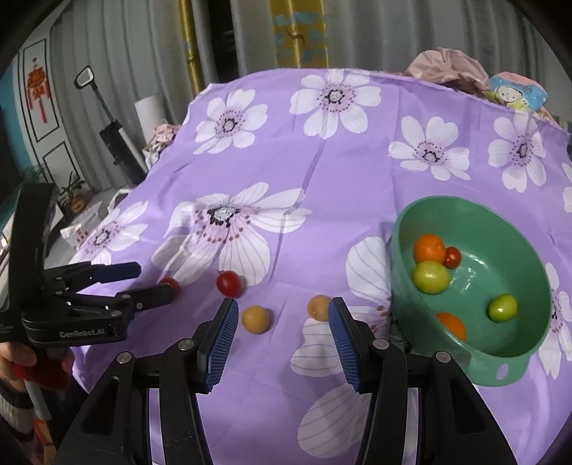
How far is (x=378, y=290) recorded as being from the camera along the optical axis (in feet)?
0.617

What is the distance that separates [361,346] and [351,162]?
1.451ft

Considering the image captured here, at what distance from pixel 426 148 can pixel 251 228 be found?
508mm

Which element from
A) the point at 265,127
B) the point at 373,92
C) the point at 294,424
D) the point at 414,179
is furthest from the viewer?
the point at 265,127

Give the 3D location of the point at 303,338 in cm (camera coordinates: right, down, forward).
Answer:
(1.7, 8.8, 19.5)

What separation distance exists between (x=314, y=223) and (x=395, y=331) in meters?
0.158

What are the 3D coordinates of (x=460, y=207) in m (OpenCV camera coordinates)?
(0.217, -0.047, 0.206)

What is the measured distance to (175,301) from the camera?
23.8 centimetres

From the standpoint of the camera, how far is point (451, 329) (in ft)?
0.441

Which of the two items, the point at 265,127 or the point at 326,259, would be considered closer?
the point at 326,259

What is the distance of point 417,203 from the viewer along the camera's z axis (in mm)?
204

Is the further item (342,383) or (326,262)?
(326,262)

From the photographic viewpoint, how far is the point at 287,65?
2.507ft

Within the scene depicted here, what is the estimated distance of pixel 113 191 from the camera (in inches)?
59.97

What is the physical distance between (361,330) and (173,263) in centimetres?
26.1

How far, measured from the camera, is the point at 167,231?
0.327m

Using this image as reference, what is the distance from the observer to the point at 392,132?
46.3 cm
